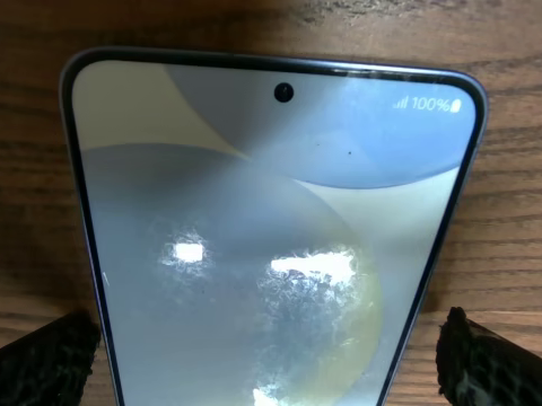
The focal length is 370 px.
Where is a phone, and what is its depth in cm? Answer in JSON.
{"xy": [271, 168], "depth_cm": 7.7}
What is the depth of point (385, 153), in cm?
7.7
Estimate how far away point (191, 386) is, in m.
0.108
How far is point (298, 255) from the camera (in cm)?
8.8
